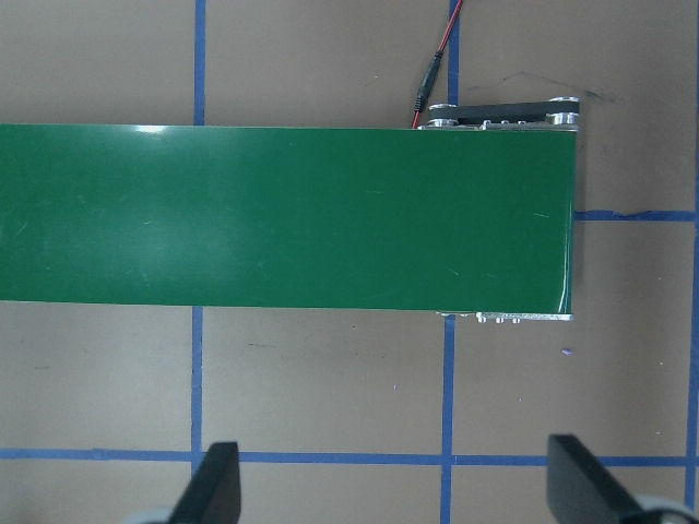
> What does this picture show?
It shows an empty green conveyor belt on a surface marked with blue lines, seen from above a robot gripper.
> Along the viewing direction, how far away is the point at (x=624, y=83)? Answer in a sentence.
Its depth is about 47.8 cm.
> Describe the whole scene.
A green conveyor belt with nothing on it stretches in from the left over a grey-beige surface marked with a grid of blue lines. A black drive belt and a red and black cable are at its upper right end. Two dark gripper fingers show at the bottom of the view.
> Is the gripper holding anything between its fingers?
No, there is nothing between its fingers.
